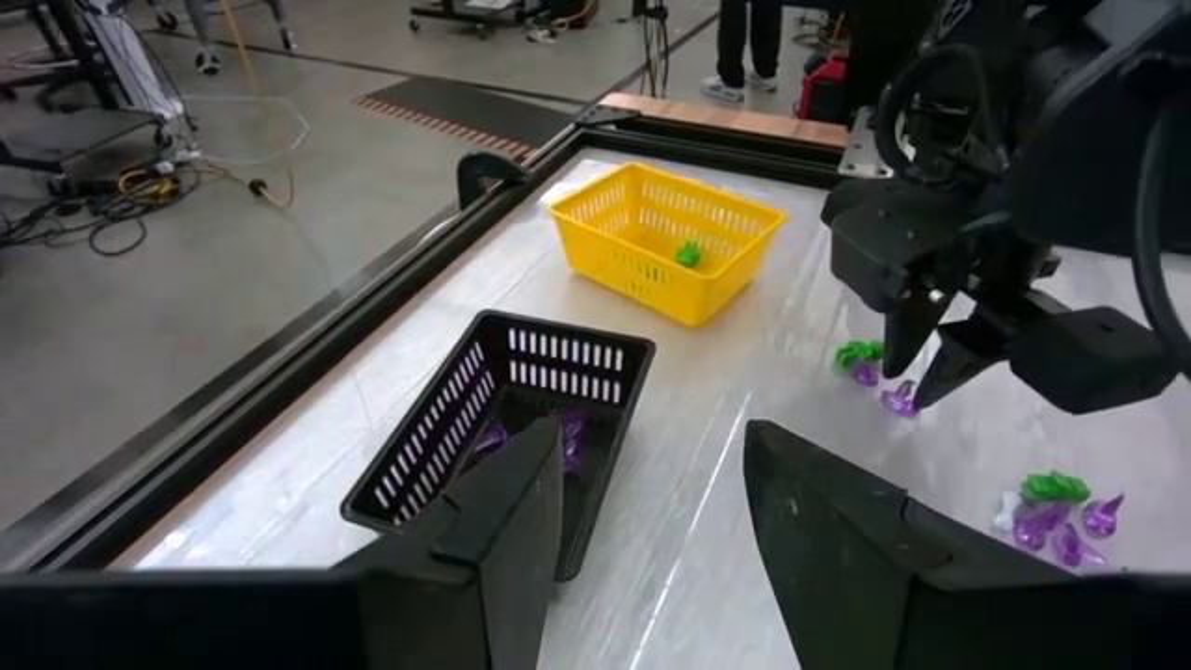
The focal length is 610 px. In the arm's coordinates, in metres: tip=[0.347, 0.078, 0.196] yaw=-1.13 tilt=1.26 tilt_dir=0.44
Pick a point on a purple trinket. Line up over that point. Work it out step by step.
Purple trinket: at (1102, 509)
Where the gripper would land: below the image
Offset right in the image ~ 0.256 m
Offset up in the image ~ 0.120 m
Image right, in the arm's axes = (cos(yaw), sin(yaw)) = (cos(-1.13), sin(-1.13)) = (0.427, -0.904)
Image up, in the arm's axes = (-sin(yaw), cos(yaw)) = (0.904, 0.427)
Move = offset right * image right + offset up * image up = 0.256 * (0.427, -0.904) + 0.120 * (0.904, 0.427) = (0.218, -0.180) m
New position = tip + move = (0.347, 0.078) + (0.218, -0.180) = (0.565, -0.102) m
Length of the move = sqrt(0.218**2 + (-0.180)**2) = 0.283 m
Lined up to begin with (within 0.02 m)? 0.283 >= 0.02, so no
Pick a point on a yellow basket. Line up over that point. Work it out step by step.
Yellow basket: at (642, 211)
Where the gripper would land: below the image
Offset right in the image ~ 0.025 m
Offset up in the image ~ 0.417 m
Image right, in the arm's axes = (cos(yaw), sin(yaw)) = (cos(-1.13), sin(-1.13)) = (0.427, -0.904)
Image up, in the arm's axes = (-sin(yaw), cos(yaw)) = (0.904, 0.427)
Move = offset right * image right + offset up * image up = 0.025 * (0.427, -0.904) + 0.417 * (0.904, 0.427) = (0.388, 0.155) m
New position = tip + move = (0.347, 0.078) + (0.388, 0.155) = (0.735, 0.233) m
Length of the move = sqrt(0.388**2 + 0.155**2) = 0.418 m
Lined up to begin with (within 0.02 m)? 0.418 >= 0.02, so no
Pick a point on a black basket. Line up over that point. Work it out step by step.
Black basket: at (531, 369)
Where the gripper would land: below the image
Offset right in the image ~ -0.055 m
Offset up in the image ~ 0.216 m
Image right, in the arm's axes = (cos(yaw), sin(yaw)) = (cos(-1.13), sin(-1.13)) = (0.427, -0.904)
Image up, in the arm's axes = (-sin(yaw), cos(yaw)) = (0.904, 0.427)
Move = offset right * image right + offset up * image up = -0.055 * (0.427, -0.904) + 0.216 * (0.904, 0.427) = (0.172, 0.142) m
New position = tip + move = (0.347, 0.078) + (0.172, 0.142) = (0.519, 0.220) m
Length of the move = sqrt(0.172**2 + 0.142**2) = 0.223 m
Lined up to begin with (within 0.02 m)? 0.223 >= 0.02, so no
